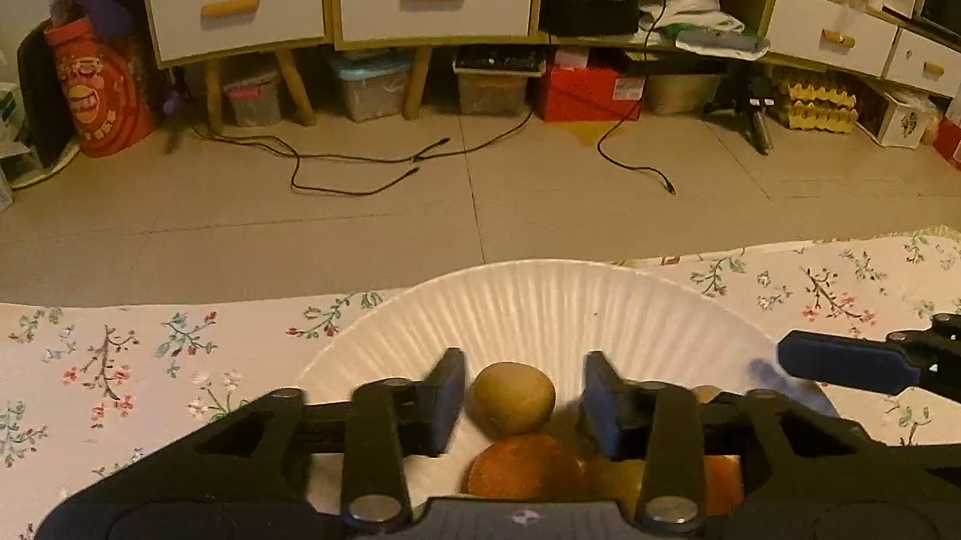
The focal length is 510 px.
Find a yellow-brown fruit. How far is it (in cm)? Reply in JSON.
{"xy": [512, 396], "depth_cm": 16.1}
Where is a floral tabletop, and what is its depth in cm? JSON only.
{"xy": [134, 366], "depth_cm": 18.1}
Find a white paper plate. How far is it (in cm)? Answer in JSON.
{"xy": [540, 305], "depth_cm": 19.4}
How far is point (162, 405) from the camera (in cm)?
17.1
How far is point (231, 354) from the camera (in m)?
0.20
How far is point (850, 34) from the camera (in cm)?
97.3
